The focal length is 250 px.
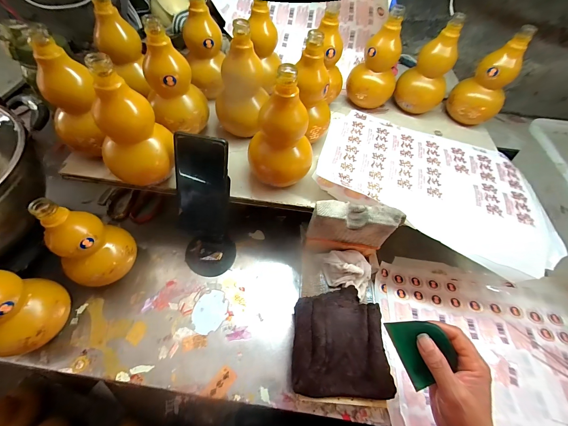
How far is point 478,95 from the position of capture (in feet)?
1.665

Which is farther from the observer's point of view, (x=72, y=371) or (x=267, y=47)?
(x=267, y=47)

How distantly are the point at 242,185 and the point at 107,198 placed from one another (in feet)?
1.089

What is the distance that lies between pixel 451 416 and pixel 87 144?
0.579 meters

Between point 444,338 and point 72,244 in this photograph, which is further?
point 72,244

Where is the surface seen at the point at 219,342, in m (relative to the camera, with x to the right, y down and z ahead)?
(-0.101, 0.204, 0.397)

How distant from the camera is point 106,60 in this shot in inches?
11.03

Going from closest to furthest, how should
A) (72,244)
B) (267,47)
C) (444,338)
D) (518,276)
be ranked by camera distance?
(444,338) → (72,244) → (518,276) → (267,47)

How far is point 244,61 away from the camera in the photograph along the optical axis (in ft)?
1.255

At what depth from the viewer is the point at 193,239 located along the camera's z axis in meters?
0.491

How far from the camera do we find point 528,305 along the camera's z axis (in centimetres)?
49.3

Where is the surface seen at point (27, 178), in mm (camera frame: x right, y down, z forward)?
(-387, -52, 379)

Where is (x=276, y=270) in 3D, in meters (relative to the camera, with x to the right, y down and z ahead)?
(-0.014, 0.109, 0.476)

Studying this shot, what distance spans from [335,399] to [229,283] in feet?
0.784

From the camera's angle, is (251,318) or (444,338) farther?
(251,318)

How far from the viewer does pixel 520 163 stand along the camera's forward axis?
614 millimetres

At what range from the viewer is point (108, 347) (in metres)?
0.383

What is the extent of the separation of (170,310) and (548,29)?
1.054 meters

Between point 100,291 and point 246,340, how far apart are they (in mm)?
265

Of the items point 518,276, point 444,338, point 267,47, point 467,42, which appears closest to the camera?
point 444,338

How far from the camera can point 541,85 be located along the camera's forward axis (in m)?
0.780

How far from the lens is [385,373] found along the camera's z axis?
14.01 inches

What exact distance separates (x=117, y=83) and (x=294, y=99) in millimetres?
211
